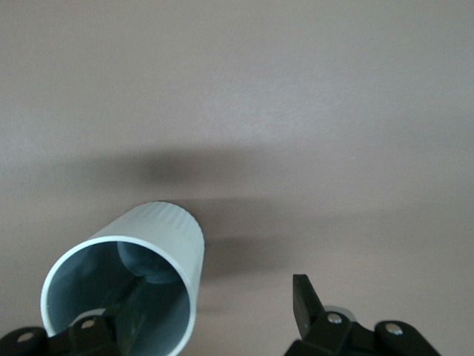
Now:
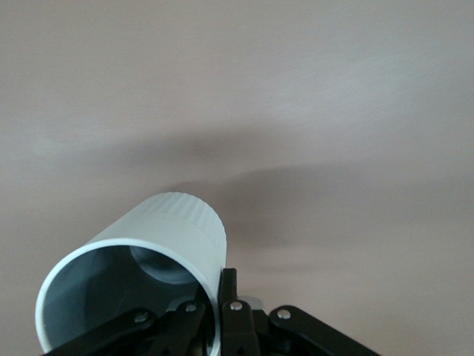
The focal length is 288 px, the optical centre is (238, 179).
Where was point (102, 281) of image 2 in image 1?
moved
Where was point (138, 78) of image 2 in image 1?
out of view
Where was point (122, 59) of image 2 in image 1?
out of view
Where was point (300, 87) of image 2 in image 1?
[39, 88]
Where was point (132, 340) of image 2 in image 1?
on the gripper
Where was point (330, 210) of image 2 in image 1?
[85, 227]
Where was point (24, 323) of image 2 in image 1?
out of view
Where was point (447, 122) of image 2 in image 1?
[198, 134]
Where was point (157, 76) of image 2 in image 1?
out of view
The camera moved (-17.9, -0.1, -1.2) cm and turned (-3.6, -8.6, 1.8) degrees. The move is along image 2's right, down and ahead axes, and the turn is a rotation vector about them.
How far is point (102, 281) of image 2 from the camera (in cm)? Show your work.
Same point in image 1: it moved, so can't triangulate
Depth ≈ 17.8 cm
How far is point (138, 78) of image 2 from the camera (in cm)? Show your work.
Same point in image 1: out of view, so can't triangulate
Depth ≈ 26.7 cm
